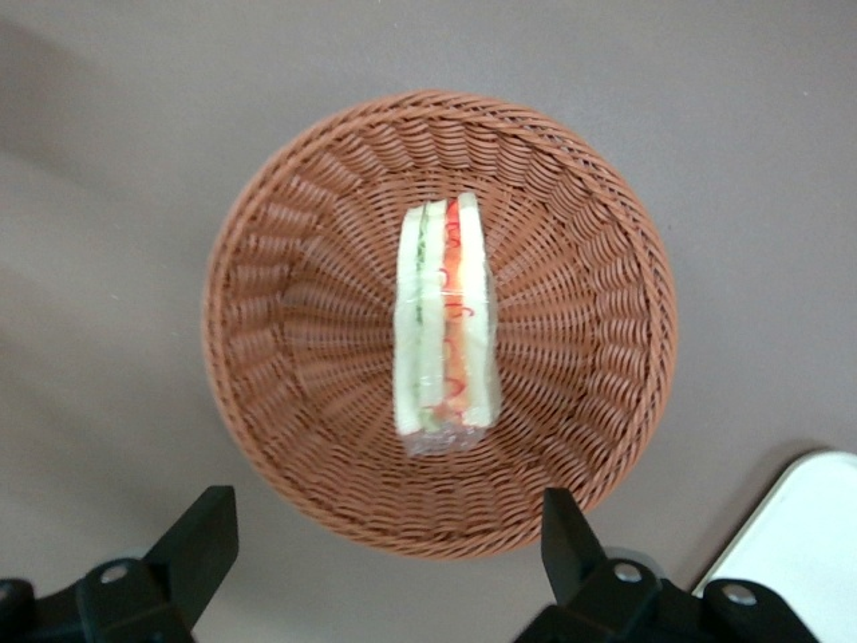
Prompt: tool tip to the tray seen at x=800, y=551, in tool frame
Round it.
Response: right 0.28 m, then down 0.14 m, then forward 0.19 m

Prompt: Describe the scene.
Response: A round, brown woven basket sits on a plain grey surface with a wrapped sandwich inside it. Two black gripper fingers reach in from the bottom edge. Part of a white object with a rounded corner is visible at the lower right.

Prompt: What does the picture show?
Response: It shows a sandwich in clear wrapping lying in a round brown basket, seen from above a robot's black gripper.

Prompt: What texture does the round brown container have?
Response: It has a woven, wicker-like texture.

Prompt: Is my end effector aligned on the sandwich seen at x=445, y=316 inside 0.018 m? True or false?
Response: false

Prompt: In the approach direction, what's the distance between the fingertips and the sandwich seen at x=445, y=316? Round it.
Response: ~0.12 m

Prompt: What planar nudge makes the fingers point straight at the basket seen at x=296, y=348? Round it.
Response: left 0.08 m, then up 0.00 m

